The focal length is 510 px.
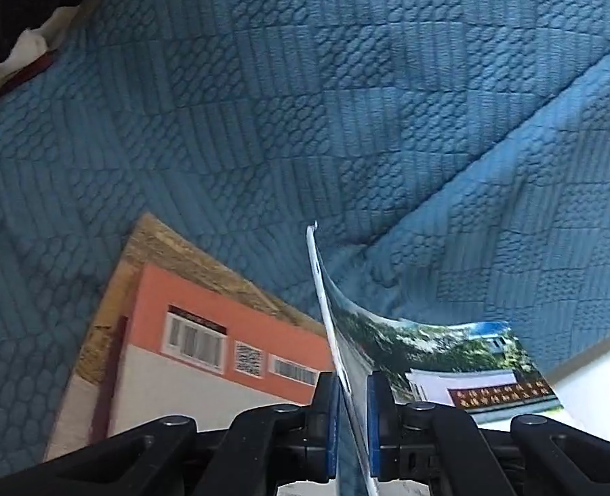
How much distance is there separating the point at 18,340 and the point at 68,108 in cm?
19.3

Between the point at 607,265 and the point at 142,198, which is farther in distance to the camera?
the point at 607,265

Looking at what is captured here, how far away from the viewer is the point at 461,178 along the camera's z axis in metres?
0.458

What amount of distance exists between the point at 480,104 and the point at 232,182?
22.9 cm

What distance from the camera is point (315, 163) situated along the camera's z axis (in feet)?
1.499

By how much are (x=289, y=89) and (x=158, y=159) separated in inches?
5.05

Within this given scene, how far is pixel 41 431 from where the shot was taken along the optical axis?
22.6 centimetres

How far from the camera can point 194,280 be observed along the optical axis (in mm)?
345

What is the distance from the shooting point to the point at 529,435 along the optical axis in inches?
3.25

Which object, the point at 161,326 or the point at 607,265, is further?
the point at 607,265

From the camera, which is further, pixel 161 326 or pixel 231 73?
pixel 231 73

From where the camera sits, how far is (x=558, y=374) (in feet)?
2.428

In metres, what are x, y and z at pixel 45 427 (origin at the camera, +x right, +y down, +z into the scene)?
(-0.139, 0.092, 0.228)

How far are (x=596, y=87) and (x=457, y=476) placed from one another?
0.414m

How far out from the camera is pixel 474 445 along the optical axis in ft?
0.269

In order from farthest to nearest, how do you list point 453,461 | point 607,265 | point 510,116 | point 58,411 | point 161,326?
point 607,265
point 510,116
point 161,326
point 58,411
point 453,461

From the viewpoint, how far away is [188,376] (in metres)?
0.271

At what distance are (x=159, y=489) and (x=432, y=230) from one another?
43.5cm

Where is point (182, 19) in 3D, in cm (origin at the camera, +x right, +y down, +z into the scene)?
(-10.5, -18.8, 38.1)

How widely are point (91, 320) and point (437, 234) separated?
0.330m

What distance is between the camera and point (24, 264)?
0.877ft

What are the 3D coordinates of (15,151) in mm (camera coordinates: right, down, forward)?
(-199, -66, 300)

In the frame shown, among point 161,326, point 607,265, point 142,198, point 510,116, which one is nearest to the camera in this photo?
point 161,326
